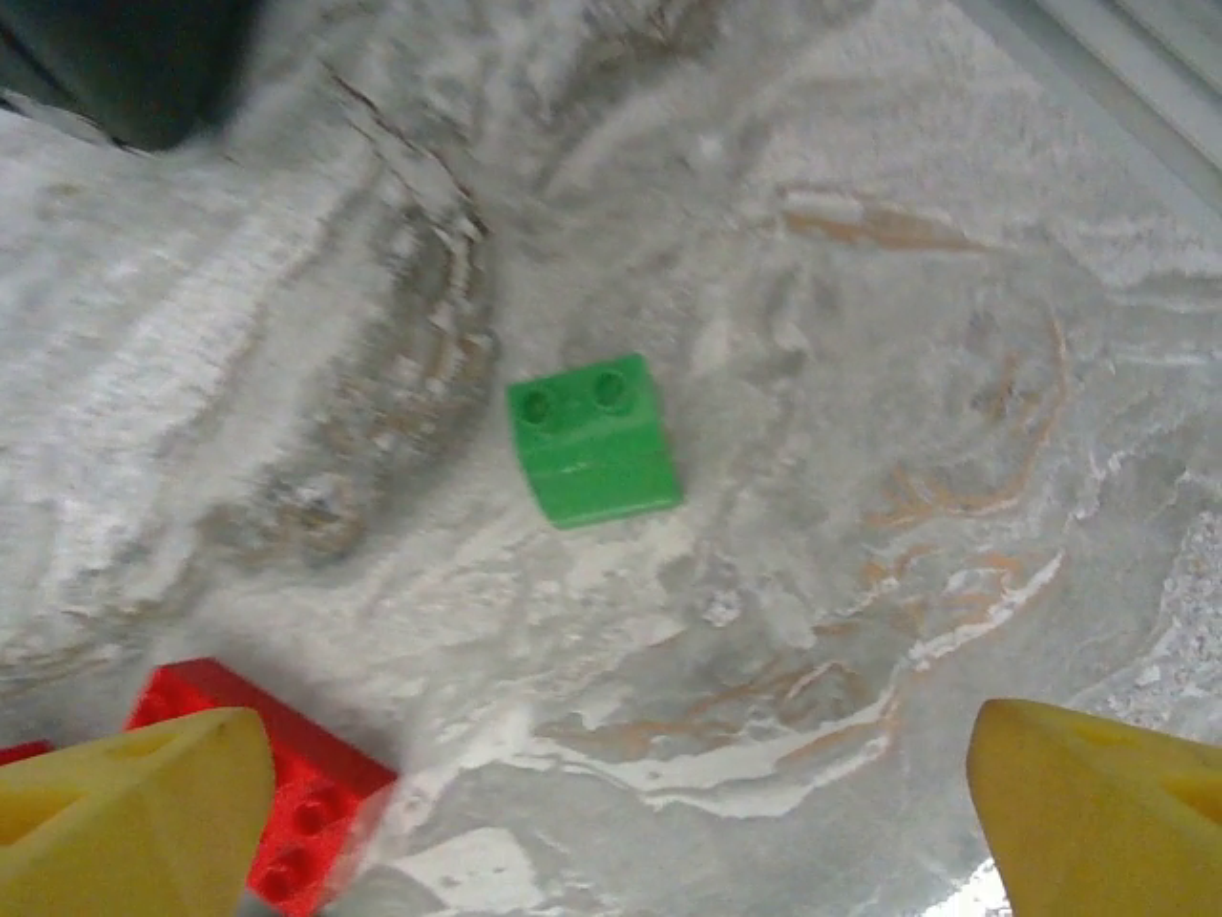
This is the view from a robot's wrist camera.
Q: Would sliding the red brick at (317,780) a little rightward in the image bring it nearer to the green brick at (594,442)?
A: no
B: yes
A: B
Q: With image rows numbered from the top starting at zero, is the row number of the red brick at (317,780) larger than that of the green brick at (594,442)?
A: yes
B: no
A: A
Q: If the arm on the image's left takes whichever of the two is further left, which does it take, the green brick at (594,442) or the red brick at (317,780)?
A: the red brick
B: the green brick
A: A
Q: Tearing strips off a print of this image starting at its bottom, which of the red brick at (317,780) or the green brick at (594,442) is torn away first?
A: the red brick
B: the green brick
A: A
